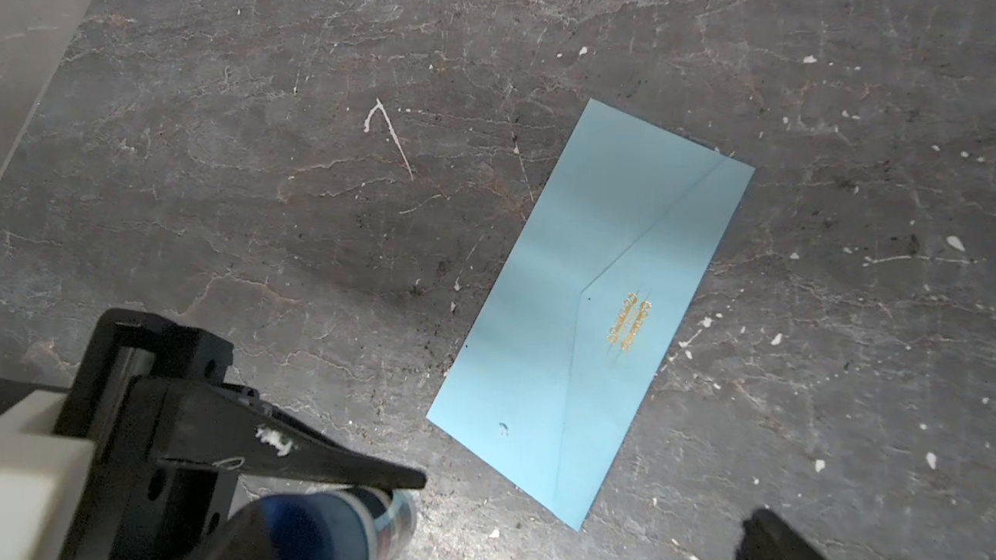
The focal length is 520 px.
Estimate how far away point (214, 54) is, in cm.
44.0
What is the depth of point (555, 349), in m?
0.31
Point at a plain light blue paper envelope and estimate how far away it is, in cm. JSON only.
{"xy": [579, 317], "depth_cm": 31.1}
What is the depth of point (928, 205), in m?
0.28
